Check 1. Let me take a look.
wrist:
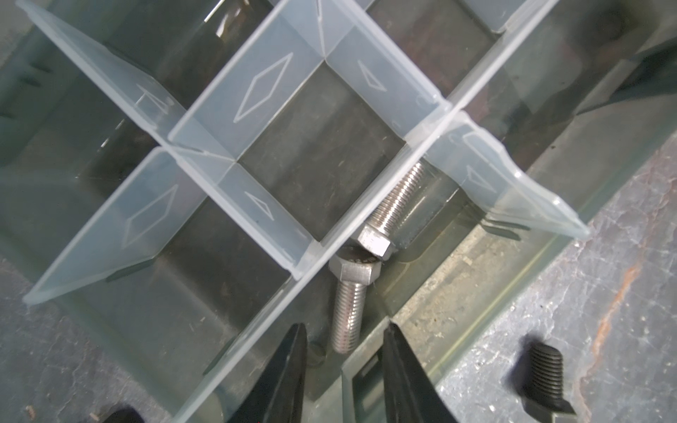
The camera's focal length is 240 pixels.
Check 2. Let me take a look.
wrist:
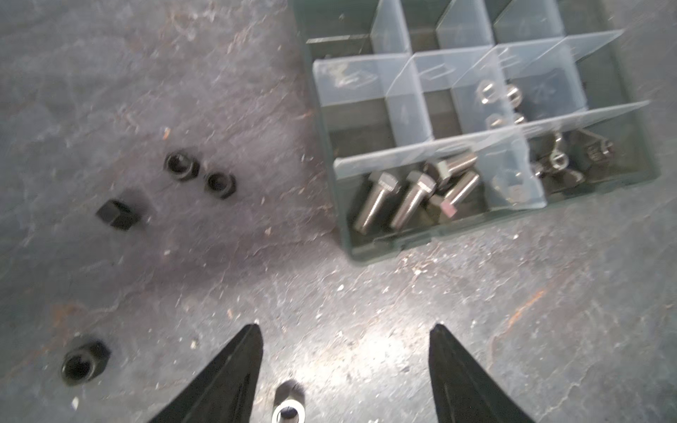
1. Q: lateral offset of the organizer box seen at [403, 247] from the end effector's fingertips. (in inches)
1.8 inches right
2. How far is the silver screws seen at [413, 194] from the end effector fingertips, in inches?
5.4 inches
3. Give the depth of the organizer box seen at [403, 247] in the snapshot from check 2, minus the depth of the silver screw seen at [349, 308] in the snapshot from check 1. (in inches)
2.0 inches
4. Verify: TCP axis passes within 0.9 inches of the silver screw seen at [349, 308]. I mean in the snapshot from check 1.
Yes
